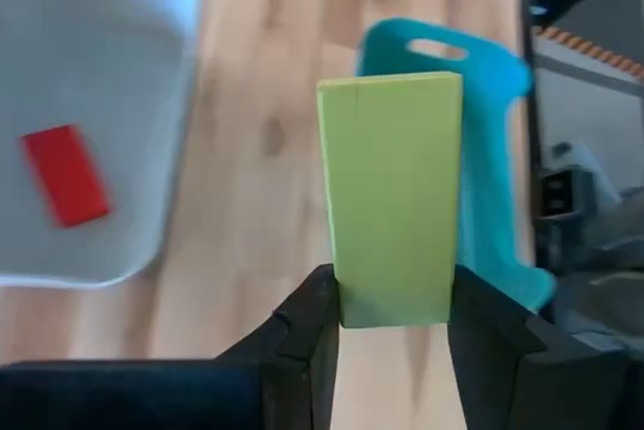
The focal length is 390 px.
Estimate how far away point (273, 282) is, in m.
0.283
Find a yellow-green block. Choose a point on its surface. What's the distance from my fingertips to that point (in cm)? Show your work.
Where the fingertips would meet: pixel (392, 286), depth ≈ 11.0 cm
Yellow-green block: pixel (390, 115), depth ≈ 8.1 cm
Ahead = object depth - fingertip depth = 8.1 - 11.0 = -2.9 cm
Right of the fingertips ≈ -0.3 cm
Down from the fingertips ≈ -4.1 cm
Straight-line distance = √(ahead² + right² + down²) = √((-2.9)² + (-0.3)² + (-4.1)²) = 5.0 cm
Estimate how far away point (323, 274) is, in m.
0.100
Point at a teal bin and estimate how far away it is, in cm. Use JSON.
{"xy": [495, 73], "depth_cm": 31.2}
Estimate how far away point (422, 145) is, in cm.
8.3
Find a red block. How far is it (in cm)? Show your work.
Pixel: (72, 185)
Edges: (48, 130), (86, 220)
Apparent size = √((86 - 48)² + (220 - 130)²) = 98 px
True size ≈ 6.2 cm
Distance from the camera = focal length · true size / apparent size = 390 · 6.2 / 98 = 24.7 cm
